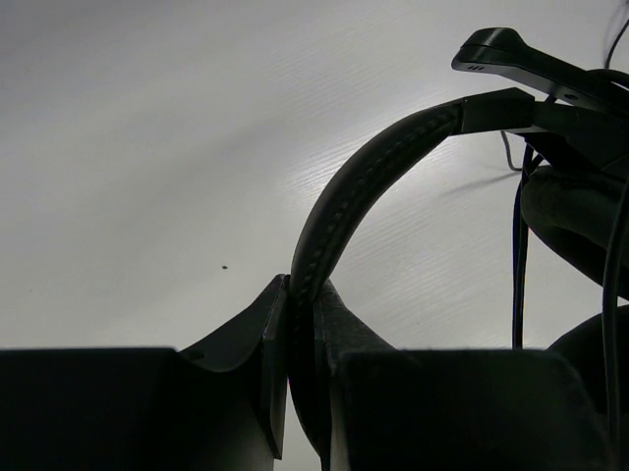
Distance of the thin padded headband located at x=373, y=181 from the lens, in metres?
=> 0.11
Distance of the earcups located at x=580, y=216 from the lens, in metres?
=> 0.13
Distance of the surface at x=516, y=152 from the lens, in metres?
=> 0.38
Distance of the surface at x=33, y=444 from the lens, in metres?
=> 0.03
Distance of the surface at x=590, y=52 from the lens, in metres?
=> 0.40
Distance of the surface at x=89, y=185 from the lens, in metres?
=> 0.38
